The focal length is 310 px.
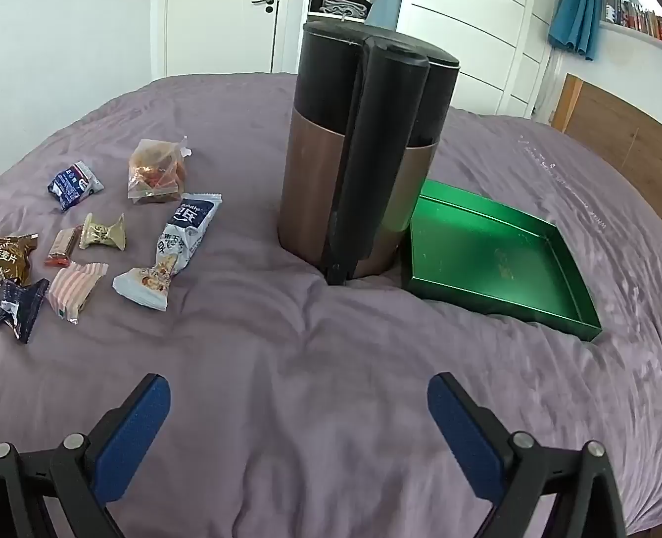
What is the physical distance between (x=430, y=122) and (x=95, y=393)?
31.1 centimetres

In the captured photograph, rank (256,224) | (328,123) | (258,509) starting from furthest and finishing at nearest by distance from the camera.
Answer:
(256,224)
(328,123)
(258,509)

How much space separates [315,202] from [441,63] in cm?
15.6

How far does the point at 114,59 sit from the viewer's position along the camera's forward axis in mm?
1347

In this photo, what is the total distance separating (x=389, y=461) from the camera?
0.523ft

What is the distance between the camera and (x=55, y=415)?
12.5 cm

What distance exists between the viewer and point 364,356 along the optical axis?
8.63 inches

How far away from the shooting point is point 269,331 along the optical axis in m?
0.224

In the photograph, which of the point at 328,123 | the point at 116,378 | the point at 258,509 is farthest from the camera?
the point at 328,123

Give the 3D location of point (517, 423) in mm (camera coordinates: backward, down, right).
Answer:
(-193, 122, 157)

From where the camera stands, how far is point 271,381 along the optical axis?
19.0cm

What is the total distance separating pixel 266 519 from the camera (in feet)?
0.408

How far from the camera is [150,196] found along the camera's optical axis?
0.308 m

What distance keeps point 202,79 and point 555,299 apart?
1.200 metres

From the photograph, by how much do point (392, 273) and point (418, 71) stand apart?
22.7 centimetres

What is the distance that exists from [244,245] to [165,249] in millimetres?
79

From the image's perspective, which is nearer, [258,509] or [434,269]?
[258,509]

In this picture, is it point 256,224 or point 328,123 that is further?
point 256,224

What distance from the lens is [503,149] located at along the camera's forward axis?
2.441ft

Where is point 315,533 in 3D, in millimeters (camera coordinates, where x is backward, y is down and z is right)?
(-122, 147, -4)

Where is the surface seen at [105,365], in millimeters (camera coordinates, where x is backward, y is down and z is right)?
(-166, 68, -161)

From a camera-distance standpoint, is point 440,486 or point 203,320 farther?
point 203,320

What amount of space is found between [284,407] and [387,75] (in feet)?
0.645
